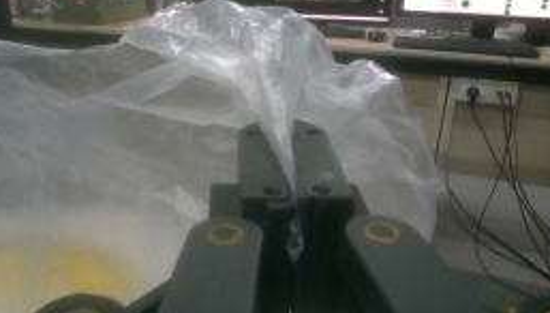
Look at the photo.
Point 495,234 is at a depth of 1.83 m.
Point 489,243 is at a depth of 1.86 m.
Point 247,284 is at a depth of 0.06 m.
